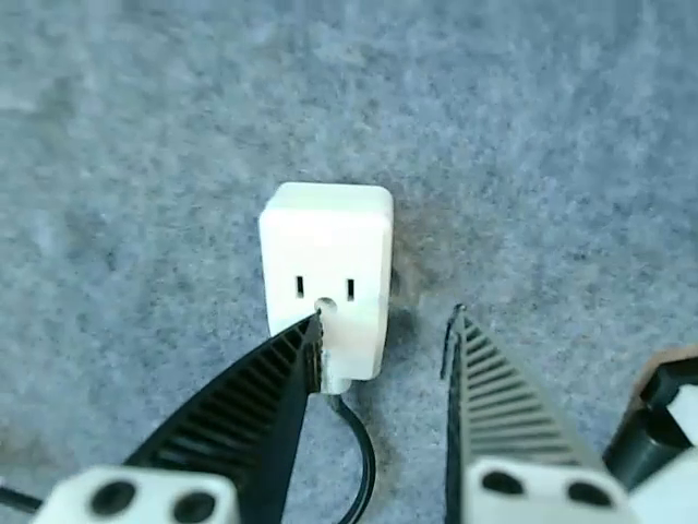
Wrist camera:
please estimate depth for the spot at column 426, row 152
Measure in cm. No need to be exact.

13 centimetres

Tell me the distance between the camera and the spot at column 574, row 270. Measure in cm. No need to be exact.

14 centimetres

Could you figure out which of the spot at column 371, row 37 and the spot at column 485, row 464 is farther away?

the spot at column 371, row 37

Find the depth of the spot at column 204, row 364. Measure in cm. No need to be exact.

16 centimetres

